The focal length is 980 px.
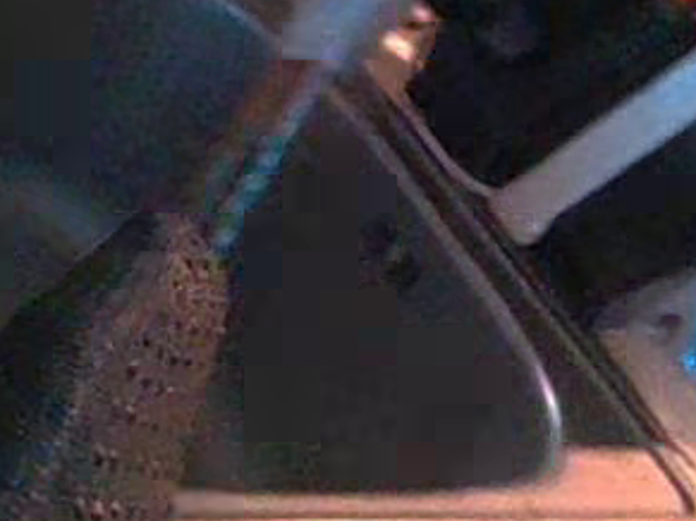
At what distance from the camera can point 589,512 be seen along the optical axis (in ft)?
1.24

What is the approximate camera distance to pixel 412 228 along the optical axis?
1.722 ft

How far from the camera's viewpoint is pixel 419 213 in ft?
1.72

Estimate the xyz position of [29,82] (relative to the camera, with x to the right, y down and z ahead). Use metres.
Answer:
(-0.172, -0.097, 0.526)

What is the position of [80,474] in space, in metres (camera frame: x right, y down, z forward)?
(-0.019, 0.015, 0.071)

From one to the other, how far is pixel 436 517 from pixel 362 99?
335 millimetres

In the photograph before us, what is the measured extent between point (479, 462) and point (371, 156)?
7.50 inches

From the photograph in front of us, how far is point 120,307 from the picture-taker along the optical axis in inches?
3.16

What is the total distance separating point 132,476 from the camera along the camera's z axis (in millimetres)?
79

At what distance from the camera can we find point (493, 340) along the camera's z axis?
1.577 ft

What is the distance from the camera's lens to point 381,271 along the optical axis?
0.53 m

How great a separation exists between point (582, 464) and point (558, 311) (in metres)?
0.13

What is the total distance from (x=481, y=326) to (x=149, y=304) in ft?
1.36

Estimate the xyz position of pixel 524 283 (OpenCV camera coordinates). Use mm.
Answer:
(97, 12, 526)

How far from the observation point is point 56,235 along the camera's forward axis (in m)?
0.57

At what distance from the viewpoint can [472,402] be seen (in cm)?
46.6
